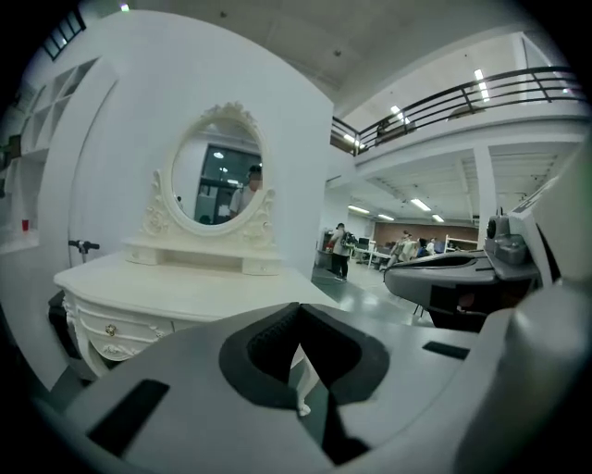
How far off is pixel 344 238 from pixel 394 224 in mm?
3237

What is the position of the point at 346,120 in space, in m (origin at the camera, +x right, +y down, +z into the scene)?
(1.582, -3.730, 3.672)

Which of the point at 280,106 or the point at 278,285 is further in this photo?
the point at 280,106

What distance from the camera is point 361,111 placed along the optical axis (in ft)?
10.425

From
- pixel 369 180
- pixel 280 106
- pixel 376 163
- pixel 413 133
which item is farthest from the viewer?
pixel 369 180

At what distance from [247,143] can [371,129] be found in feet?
11.053

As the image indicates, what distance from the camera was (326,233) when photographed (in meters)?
4.137

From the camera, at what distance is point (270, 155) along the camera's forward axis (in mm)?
676

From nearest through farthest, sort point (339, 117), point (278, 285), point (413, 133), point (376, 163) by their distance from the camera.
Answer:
point (278, 285), point (413, 133), point (376, 163), point (339, 117)

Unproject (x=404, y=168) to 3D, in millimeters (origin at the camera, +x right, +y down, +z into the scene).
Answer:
(1950, -1219, 2037)

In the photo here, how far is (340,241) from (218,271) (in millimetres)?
3351

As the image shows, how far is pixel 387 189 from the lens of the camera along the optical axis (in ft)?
10.814

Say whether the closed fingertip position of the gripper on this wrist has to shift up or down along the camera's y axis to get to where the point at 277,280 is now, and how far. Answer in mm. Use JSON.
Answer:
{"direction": "down", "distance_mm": 144}

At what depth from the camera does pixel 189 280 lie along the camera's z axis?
397mm

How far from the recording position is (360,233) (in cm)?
513.6

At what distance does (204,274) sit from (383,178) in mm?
3846

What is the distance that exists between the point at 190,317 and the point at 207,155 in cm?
70.4

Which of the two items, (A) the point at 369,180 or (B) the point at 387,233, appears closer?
(A) the point at 369,180

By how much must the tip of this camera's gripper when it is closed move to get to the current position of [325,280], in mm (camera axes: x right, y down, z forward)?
(619, 1025, 2991)

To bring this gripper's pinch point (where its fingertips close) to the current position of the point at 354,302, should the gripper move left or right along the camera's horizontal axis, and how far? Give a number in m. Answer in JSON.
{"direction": "right", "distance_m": 0.977}

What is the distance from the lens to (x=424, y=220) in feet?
13.906

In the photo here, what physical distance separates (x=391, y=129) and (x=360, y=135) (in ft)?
2.805

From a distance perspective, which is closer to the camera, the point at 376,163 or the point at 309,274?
the point at 309,274

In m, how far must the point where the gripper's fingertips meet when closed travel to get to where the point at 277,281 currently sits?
0.479

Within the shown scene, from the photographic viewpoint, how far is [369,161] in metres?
2.547

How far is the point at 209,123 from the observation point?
0.526 metres

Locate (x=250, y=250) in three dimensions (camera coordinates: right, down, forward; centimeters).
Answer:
(-23.3, 7.8, 65.6)
